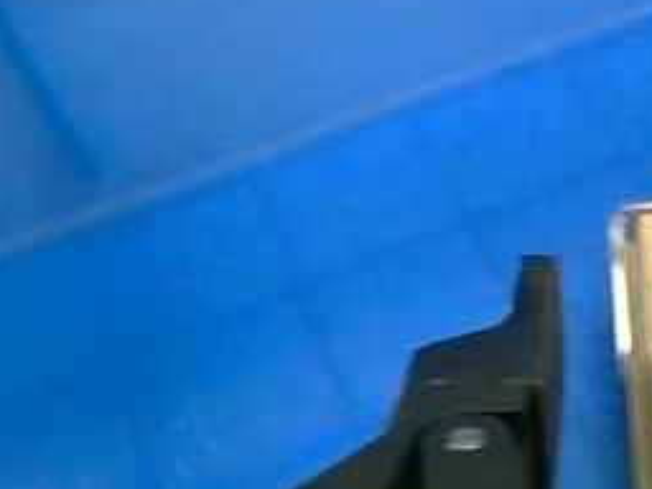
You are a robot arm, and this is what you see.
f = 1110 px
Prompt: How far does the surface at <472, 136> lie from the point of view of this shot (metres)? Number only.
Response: 0.217

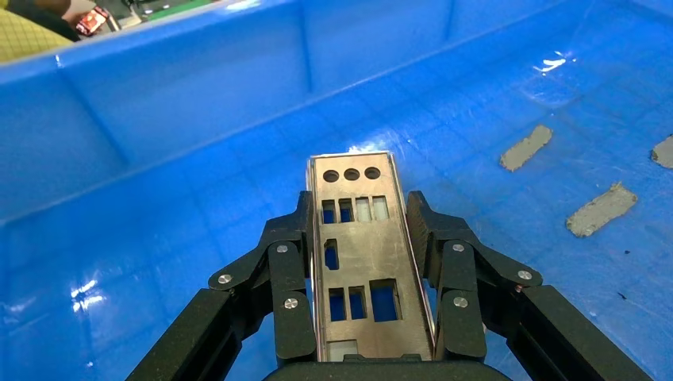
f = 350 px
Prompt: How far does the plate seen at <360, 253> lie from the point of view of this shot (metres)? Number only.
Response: 0.161

